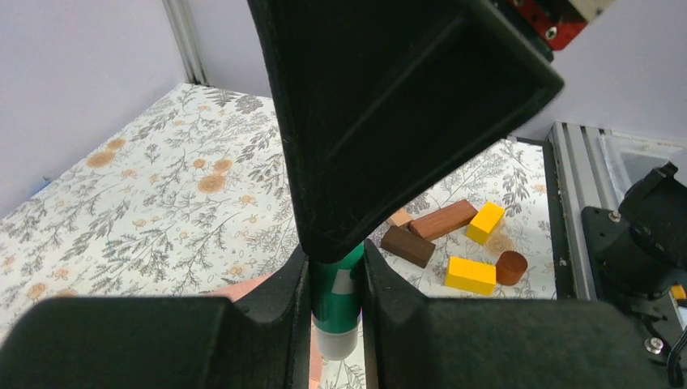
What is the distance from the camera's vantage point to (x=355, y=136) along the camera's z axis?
8.6cm

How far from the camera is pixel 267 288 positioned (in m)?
0.091

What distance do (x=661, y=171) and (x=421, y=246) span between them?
9.16 inches

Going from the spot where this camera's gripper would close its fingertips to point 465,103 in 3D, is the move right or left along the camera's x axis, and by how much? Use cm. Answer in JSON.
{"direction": "right", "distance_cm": 2.9}

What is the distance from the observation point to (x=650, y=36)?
0.496m

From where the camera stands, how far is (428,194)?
1.629 feet

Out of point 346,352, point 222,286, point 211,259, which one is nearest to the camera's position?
point 346,352

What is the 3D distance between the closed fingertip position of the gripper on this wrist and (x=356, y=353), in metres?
0.237

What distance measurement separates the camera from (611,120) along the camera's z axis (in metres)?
0.590

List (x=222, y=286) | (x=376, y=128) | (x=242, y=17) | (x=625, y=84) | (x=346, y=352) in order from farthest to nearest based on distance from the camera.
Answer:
1. (x=242, y=17)
2. (x=625, y=84)
3. (x=222, y=286)
4. (x=346, y=352)
5. (x=376, y=128)

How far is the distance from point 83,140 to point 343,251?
0.634m

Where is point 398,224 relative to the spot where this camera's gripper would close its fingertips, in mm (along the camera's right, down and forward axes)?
(69, 15, 290)

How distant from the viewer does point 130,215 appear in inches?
18.58

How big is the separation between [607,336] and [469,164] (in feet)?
1.773

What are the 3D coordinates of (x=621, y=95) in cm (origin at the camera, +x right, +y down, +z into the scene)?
(44.9, -16.7, 55.9)

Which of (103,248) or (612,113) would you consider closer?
(103,248)

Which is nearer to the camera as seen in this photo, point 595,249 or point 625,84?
point 595,249

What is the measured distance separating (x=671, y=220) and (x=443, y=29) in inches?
13.89

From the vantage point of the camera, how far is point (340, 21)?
75 millimetres

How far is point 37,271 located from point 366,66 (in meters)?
0.511

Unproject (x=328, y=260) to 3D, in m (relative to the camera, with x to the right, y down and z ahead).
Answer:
(-0.005, 0.019, 0.107)

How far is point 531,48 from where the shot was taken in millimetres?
65

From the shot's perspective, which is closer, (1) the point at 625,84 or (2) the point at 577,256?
(2) the point at 577,256

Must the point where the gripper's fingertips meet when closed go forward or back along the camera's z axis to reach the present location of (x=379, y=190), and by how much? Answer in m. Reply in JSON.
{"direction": "back", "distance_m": 0.056}

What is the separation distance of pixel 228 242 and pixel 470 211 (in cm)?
31.3

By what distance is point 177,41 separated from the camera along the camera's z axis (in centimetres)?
70.7

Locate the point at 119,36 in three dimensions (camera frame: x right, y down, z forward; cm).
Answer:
(-38.2, -27.3, 58.2)
